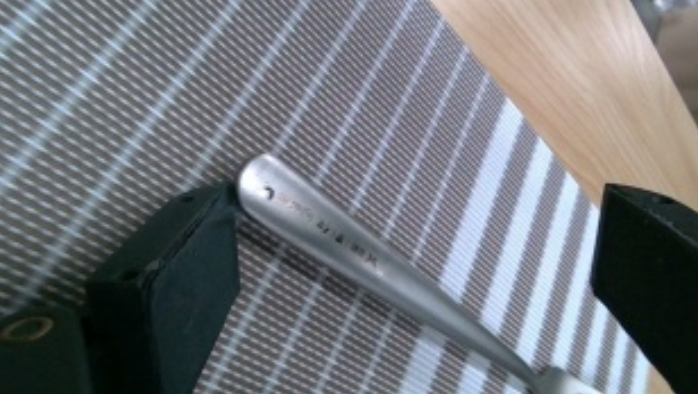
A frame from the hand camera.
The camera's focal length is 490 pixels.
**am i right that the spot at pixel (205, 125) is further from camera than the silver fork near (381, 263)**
nope

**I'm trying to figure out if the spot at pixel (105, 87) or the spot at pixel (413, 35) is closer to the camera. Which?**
the spot at pixel (105, 87)

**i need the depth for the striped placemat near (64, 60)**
0.091 m

